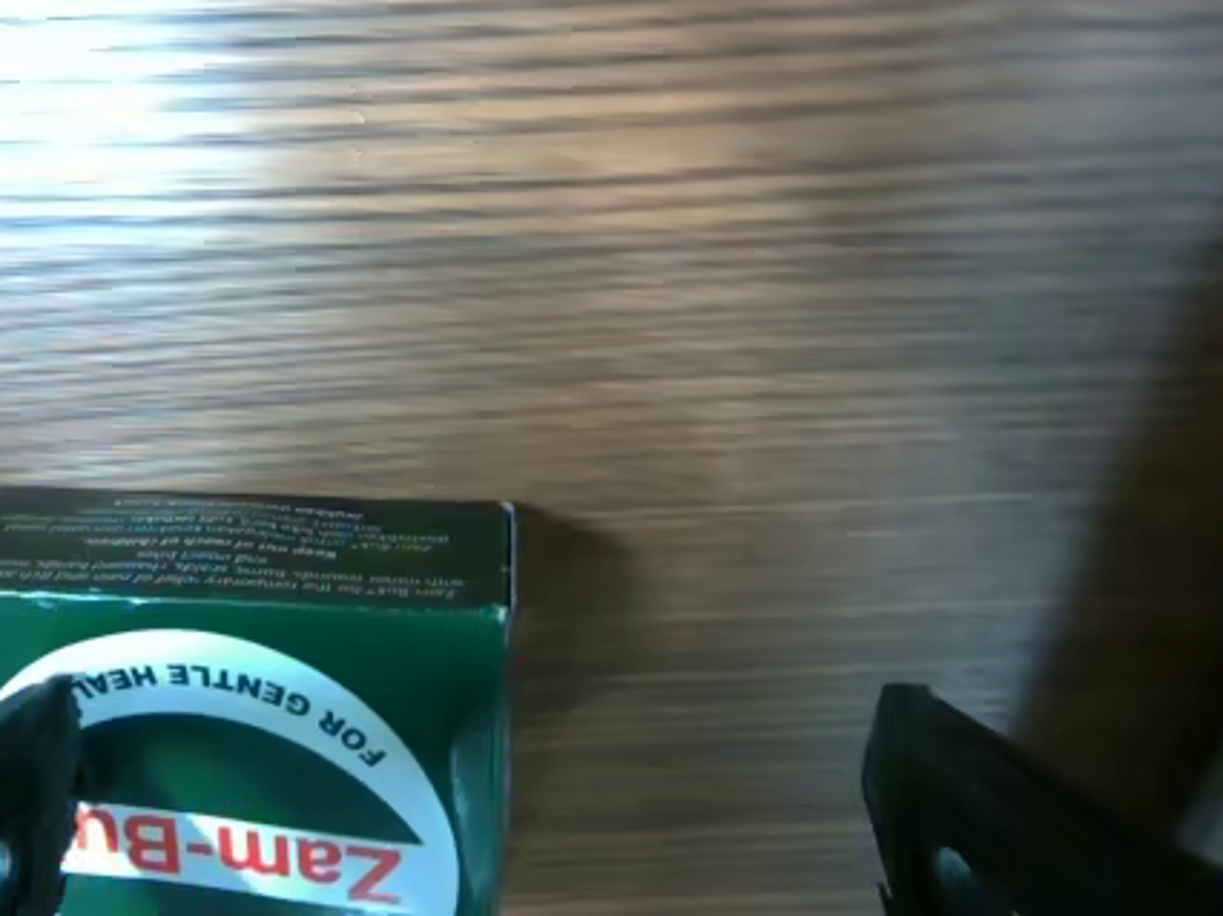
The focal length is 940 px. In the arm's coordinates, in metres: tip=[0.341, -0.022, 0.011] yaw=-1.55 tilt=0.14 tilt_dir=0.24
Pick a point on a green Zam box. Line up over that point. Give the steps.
Green Zam box: pixel (271, 630)
Spot straight below the gripper: (473, 728)
Offset right in the image ≈ -0.020 m
Offset up in the image ≈ 0.010 m
Image right, in the arm's axes = (cos(yaw), sin(yaw)) = (cos(-1.55), sin(-1.55)) = (0.021, -1.000)
Image up, in the arm's axes = (-sin(yaw), cos(yaw)) = (1.000, 0.021)
Move = offset right * image right + offset up * image up = -0.020 * (0.021, -1.000) + 0.010 * (1.000, 0.021) = (0.010, 0.020) m
Target = tip + move = (0.341, -0.022) + (0.010, 0.020) = (0.351, -0.002) m
Length of the move = sqrt(0.010^2 + 0.020^2) = 0.022 m
Lined up already (within 0.02 m)? 0.022 >= 0.02, so no
